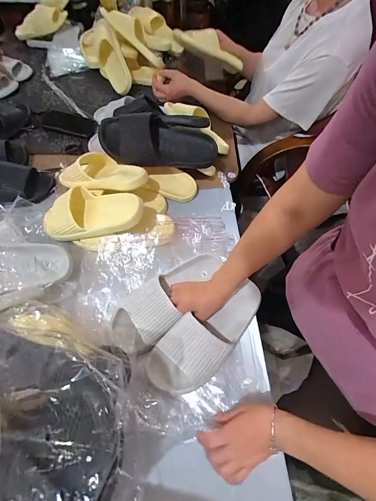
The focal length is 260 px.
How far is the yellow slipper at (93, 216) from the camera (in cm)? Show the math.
Edges: (43, 220), (143, 203)
Actual span across the line of sight ≈ 22.0 cm
Apparent span = √((143 − 43)² + (220 − 203)²) = 101 px
Distance = focal length × actual span / apparent span = 260 × 22.0 / 101 = 56.6 cm
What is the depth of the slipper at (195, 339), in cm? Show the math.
Edges: (255, 285), (158, 389)
Actual span across the line of sight ≈ 26.2 cm
Apparent span = √((255 − 158)² + (389 − 285)²) = 142 px
Distance = focal length × actual span / apparent span = 260 × 26.2 / 142 = 48.0 cm
